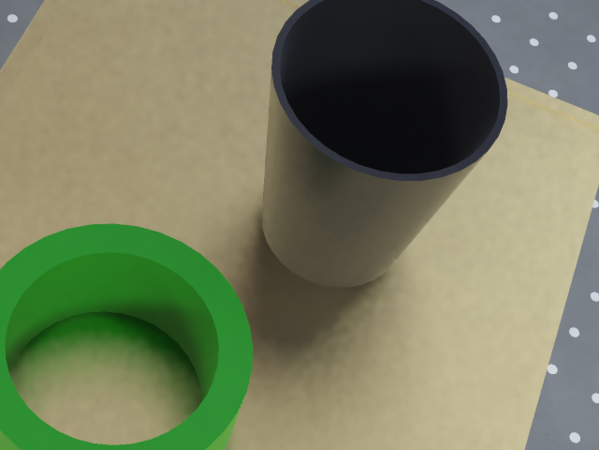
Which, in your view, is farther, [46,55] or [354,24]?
[46,55]

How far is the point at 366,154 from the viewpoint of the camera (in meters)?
0.595

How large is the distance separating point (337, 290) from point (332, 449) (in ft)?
0.234

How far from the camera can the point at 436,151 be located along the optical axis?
560mm

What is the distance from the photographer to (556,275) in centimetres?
60.0

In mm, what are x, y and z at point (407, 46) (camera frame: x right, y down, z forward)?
(43, -71, 545)

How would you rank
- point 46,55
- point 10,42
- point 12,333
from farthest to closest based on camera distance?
point 10,42, point 46,55, point 12,333

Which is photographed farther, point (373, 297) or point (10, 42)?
point (10, 42)

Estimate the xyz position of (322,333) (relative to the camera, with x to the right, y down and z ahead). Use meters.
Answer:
(0.009, 0.044, 0.563)

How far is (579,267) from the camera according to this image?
130.0 cm

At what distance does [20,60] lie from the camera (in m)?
0.617

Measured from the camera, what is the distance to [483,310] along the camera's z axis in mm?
583

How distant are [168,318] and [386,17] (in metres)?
0.146

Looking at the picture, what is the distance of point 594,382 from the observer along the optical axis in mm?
1239

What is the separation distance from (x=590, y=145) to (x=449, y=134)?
0.388 ft

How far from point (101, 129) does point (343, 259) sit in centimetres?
12.6

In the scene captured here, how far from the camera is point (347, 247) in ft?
1.764
